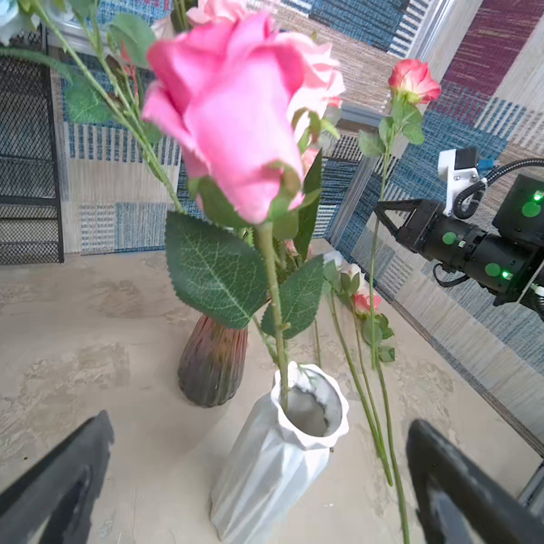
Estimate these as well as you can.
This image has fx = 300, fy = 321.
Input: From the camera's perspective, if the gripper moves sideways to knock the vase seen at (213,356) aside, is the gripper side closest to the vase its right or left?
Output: left
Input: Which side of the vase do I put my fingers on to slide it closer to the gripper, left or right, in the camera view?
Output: left
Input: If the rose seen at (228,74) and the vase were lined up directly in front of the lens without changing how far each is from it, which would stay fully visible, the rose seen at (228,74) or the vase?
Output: the rose
